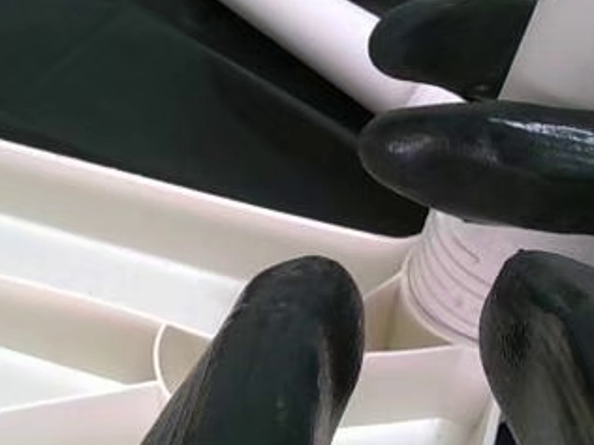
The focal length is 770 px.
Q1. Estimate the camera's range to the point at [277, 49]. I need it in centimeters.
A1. Its depth is about 38 cm.

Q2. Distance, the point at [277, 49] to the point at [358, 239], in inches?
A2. I'd say 6 in.

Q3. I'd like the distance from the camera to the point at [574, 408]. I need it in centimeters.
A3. The point at [574, 408] sits about 7 cm away.

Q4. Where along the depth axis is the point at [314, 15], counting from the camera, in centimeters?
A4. 34 cm from the camera.

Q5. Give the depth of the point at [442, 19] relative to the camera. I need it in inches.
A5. Maybe 8 in.

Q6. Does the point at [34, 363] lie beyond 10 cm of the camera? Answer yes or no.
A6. Yes.

